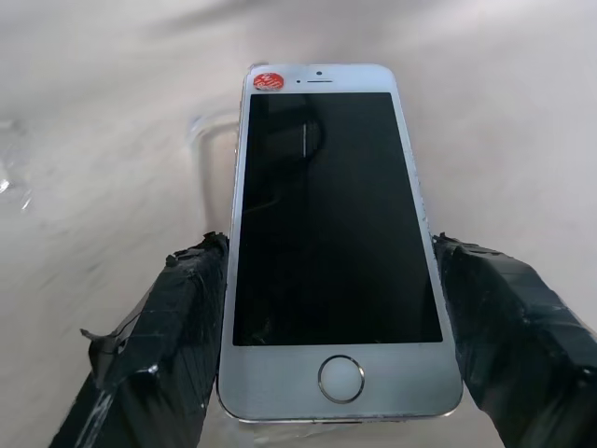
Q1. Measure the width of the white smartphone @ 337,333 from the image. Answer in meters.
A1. 0.054 m

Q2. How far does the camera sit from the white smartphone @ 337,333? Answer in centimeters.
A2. 8.8 cm

